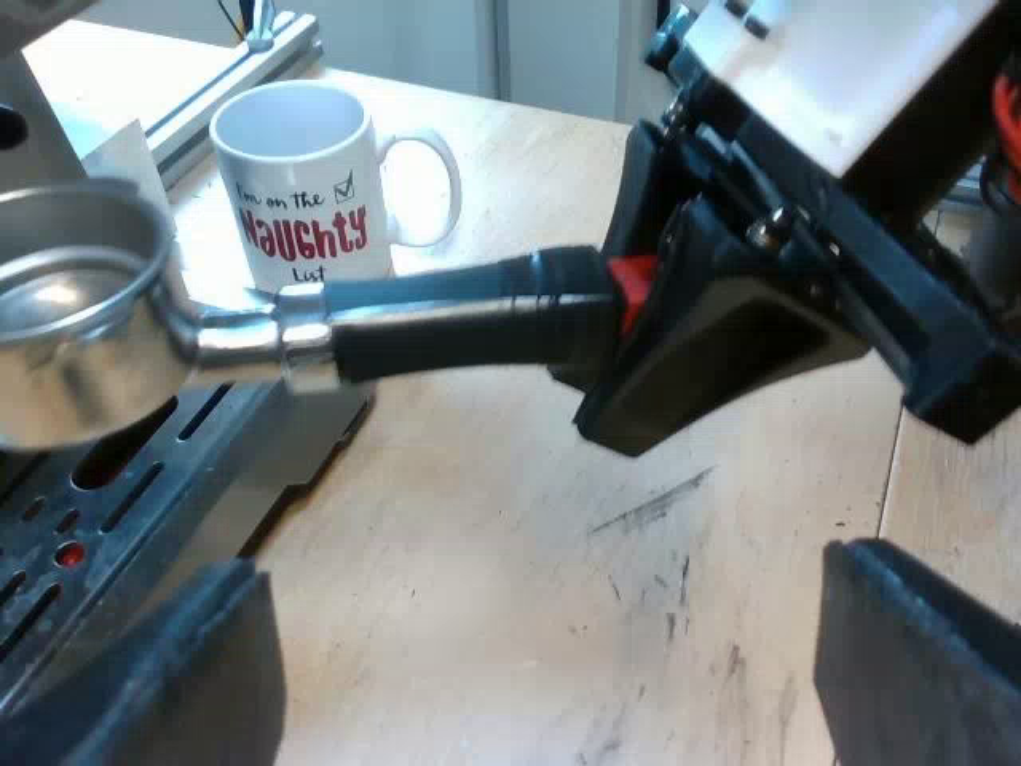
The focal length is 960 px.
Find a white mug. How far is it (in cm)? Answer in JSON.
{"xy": [281, 192], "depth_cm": 48.1}
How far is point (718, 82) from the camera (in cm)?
20.5
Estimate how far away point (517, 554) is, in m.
0.42
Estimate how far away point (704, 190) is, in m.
0.23
